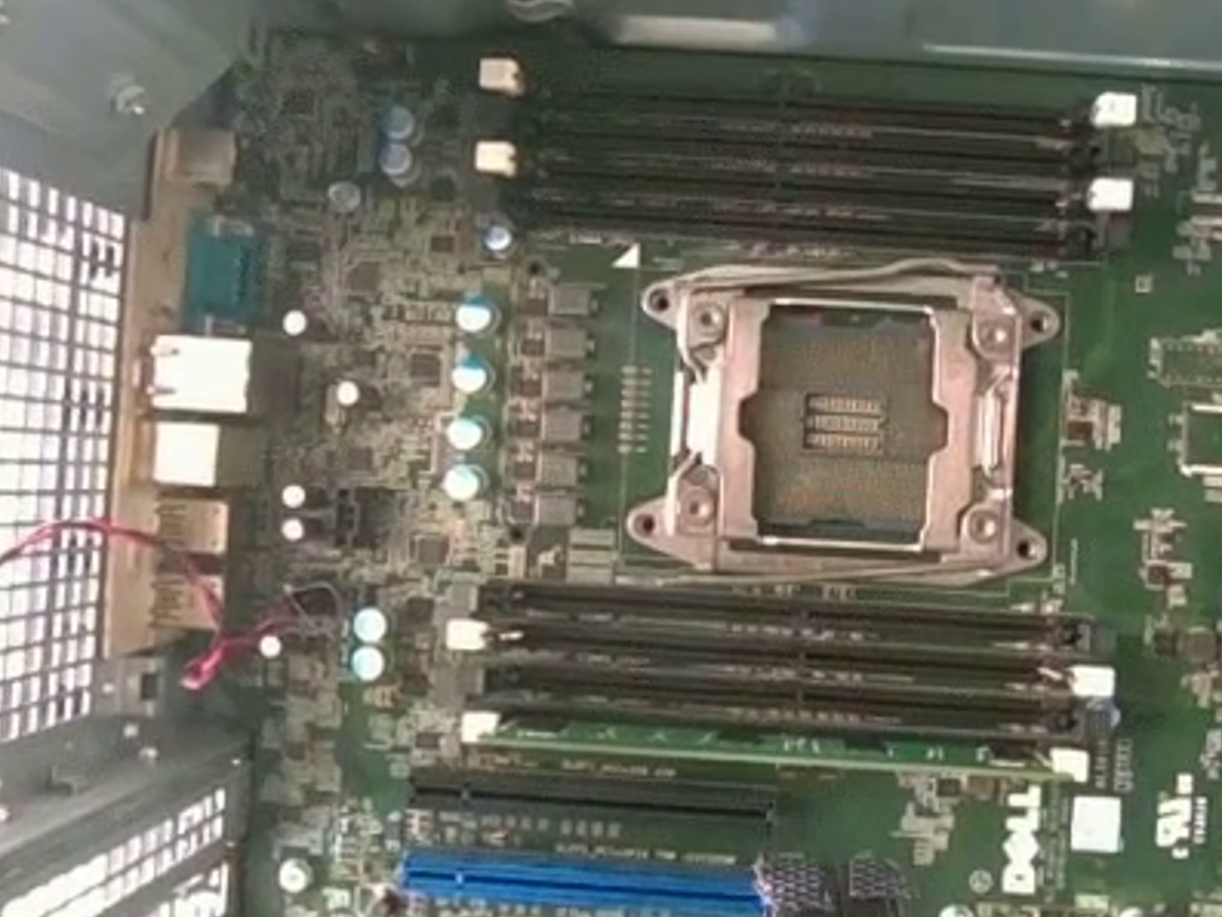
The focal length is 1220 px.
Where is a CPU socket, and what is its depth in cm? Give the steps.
Location: (841, 395)
Edges: (674, 415), (1013, 423)
Size in pixels = sqrt((1013 - 674)^2 + (423 - 415)^2) = 339 px
Physical size ≈ 8.4 cm
Distance from the camera = focal length * physical size / size in pixels = 1220 * 8.4 / 339 = 30.2 cm
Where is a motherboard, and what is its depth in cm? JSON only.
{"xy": [780, 441], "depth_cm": 30.2}
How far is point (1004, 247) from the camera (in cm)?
30.2
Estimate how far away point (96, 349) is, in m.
0.264
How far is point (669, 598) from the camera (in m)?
0.302
